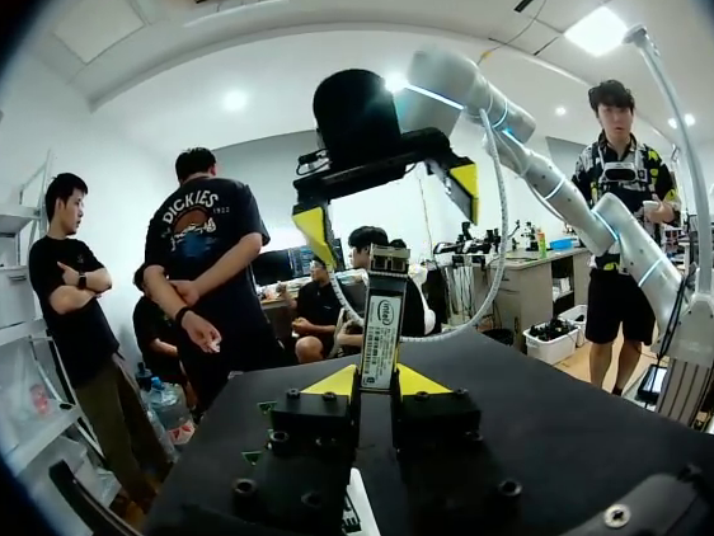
Question: Of the spot at (357, 474) and the spot at (376, 451), which is a longer way from the camera?
Answer: The spot at (376, 451) lies farther out.

Question: Depth reading at the spot at (454, 349) (centimetres)?
Answer: I'd say 59.3 centimeters.

Question: Estimate depth: the optical module at (379, 320). In centimetres, please.
Answer: 10.0 centimeters from the camera.

Question: Distance of the spot at (431, 142) from the lens (centimetres)?
Answer: The camera is 20.0 centimeters from the spot at (431, 142).

Question: How far off is the spot at (518, 194) from whoever took this picture (centimetres)?
Answer: It's 293.4 centimeters away.

